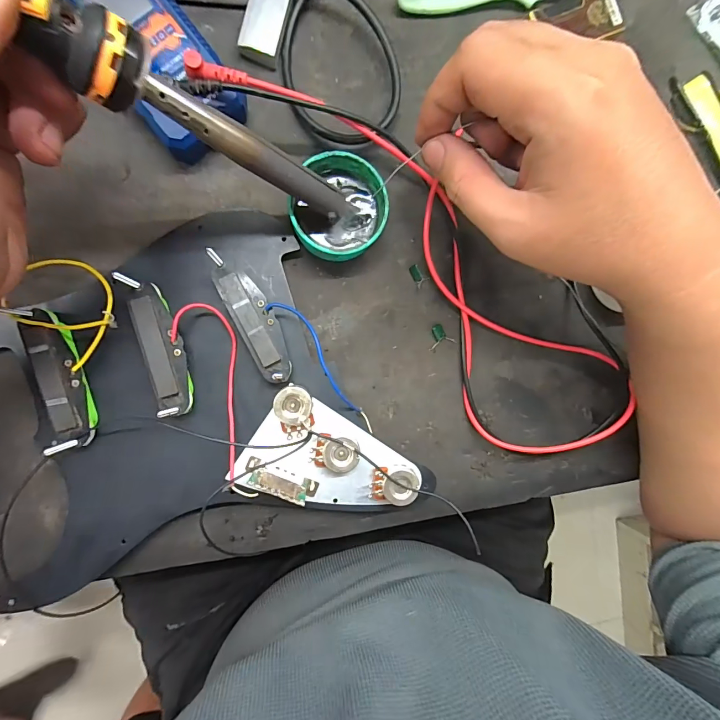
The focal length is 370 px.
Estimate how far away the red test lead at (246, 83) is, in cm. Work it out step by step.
Edges: (194, 51), (590, 446)
Physical size ~ 36.5 cm
Apparent size = sqrt((590 - 194)**2 + (446 - 51)**2) = 559 px
Distance = focal length * physical size / apparent size = 370 * 36.5 / 559 = 24.2 cm
